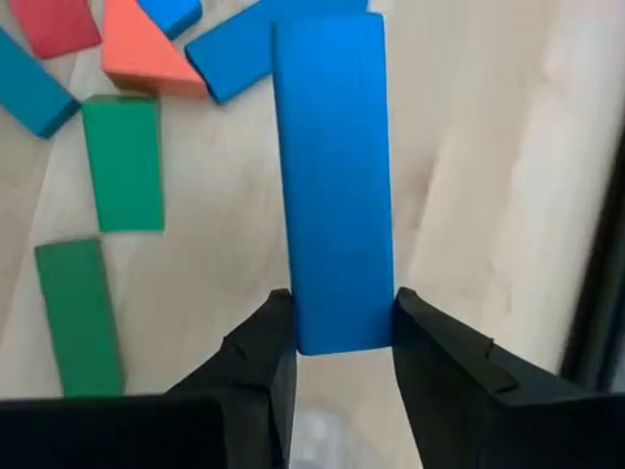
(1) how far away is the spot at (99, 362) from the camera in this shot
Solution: approx. 18.6 centimetres
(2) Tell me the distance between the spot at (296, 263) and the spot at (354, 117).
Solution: approx. 3.5 centimetres
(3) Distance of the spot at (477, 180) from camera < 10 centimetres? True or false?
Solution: false
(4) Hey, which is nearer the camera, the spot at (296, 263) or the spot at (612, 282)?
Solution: the spot at (296, 263)
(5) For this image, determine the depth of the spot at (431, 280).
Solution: approx. 23.3 centimetres
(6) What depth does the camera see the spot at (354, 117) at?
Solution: approx. 9.1 centimetres
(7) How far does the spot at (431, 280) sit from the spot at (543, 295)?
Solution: approx. 7.2 centimetres
